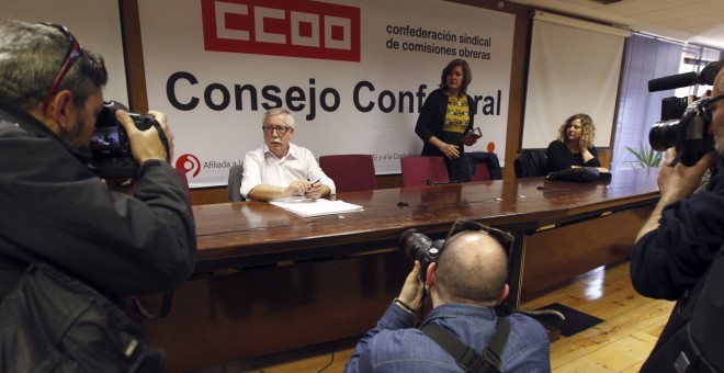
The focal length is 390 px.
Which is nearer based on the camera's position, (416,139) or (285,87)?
(285,87)

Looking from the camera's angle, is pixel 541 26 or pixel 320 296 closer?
pixel 320 296

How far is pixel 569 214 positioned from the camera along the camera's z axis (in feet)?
6.23

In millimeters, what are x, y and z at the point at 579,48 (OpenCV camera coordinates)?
(2717, -1718, 4816)

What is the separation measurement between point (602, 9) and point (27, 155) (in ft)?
17.9

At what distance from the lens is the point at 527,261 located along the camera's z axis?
6.91 ft

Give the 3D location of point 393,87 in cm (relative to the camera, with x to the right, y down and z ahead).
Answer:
(31, -97, 377)

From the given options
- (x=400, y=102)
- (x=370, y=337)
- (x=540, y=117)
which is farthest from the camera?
(x=540, y=117)

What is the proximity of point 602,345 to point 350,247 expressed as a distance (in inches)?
59.7

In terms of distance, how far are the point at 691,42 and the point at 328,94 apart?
250 inches

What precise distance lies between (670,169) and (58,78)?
125cm

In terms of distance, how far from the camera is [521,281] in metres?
2.02

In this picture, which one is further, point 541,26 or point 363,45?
point 541,26

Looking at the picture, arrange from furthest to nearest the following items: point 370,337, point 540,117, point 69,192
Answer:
1. point 540,117
2. point 370,337
3. point 69,192

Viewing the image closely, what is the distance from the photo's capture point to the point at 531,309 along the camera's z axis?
2297 mm

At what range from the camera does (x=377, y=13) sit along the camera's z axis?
354cm

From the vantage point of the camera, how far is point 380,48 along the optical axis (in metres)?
3.62

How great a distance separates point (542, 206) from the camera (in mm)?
1887

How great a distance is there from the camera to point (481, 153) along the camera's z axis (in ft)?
11.1

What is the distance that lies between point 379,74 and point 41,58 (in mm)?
3260

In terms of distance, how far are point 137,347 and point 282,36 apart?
9.68 ft

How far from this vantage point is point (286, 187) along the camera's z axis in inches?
86.2

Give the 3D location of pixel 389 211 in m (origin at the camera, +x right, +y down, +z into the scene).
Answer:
(0.13, 0.11, 1.76)
